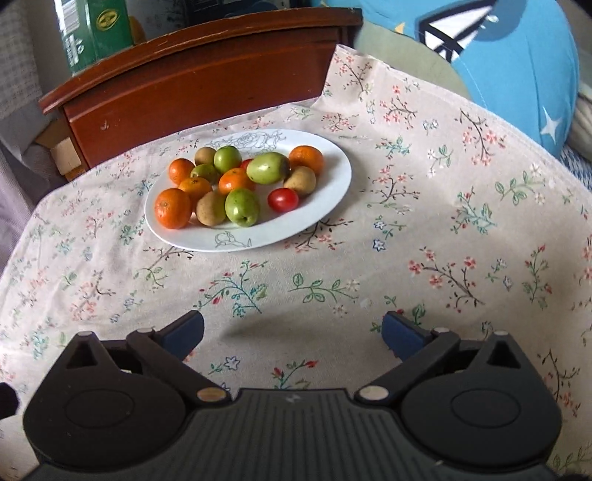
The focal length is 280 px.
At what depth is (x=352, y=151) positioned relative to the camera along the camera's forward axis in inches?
11.43

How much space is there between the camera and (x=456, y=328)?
0.470 feet

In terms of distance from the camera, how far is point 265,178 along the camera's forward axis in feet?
0.721

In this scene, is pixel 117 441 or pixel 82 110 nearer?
pixel 117 441

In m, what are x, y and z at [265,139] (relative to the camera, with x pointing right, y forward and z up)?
(-0.033, 0.315, 0.133)

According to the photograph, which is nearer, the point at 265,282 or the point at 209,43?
the point at 265,282

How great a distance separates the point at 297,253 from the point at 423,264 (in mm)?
91

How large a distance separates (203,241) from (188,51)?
11.02 inches

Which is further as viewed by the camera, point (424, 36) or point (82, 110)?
point (82, 110)

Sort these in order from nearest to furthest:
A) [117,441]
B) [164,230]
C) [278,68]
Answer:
[117,441]
[164,230]
[278,68]

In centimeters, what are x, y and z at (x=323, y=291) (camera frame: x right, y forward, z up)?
(2.0, 17.7, -2.7)

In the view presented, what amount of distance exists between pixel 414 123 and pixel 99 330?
0.355 metres

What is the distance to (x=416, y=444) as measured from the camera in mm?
39

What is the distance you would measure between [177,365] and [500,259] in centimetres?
22.1

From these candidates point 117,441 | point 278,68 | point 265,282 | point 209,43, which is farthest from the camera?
point 278,68

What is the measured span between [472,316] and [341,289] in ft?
0.297

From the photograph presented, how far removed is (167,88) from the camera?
31.2 cm

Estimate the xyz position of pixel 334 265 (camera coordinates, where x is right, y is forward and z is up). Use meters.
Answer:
(0.029, 0.189, -0.011)

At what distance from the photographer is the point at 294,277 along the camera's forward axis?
0.187 m

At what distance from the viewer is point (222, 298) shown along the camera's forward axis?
18.0 centimetres

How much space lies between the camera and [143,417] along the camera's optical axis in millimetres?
44

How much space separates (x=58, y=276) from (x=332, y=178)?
0.303 metres

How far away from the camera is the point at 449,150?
217 millimetres
